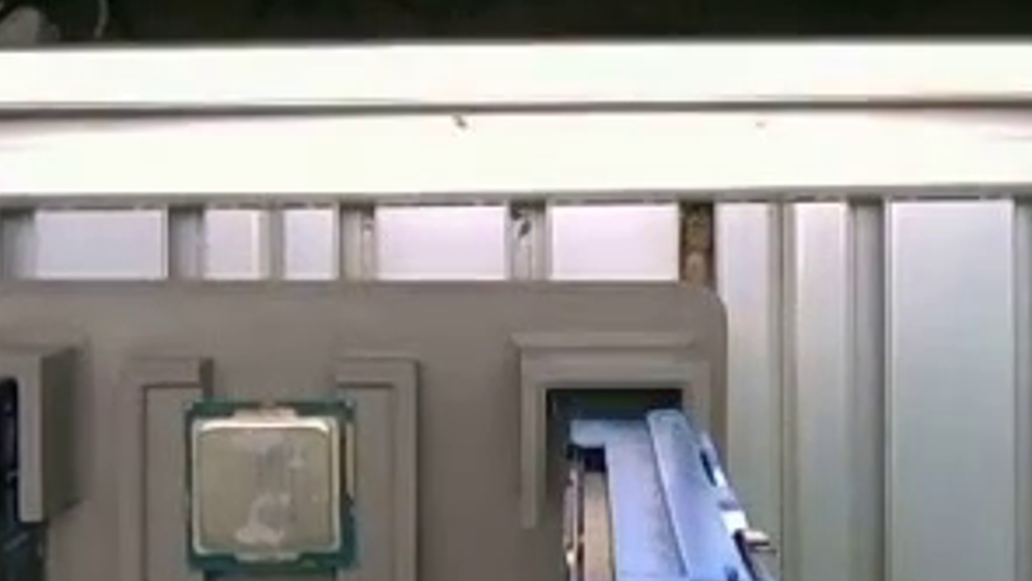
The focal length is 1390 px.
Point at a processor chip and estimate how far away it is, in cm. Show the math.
Pixel: (274, 488)
Edges: (266, 402), (271, 567)
Size in the image = sqrt((271 - 266)^2 + (567 - 402)^2) = 165 px
Physical size ≈ 3.7 cm
Distance = focal length * physical size / size in the image = 1390 * 3.7 / 165 = 31.2 cm
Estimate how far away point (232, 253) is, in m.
0.323
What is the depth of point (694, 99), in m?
0.326
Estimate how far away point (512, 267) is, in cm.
32.5
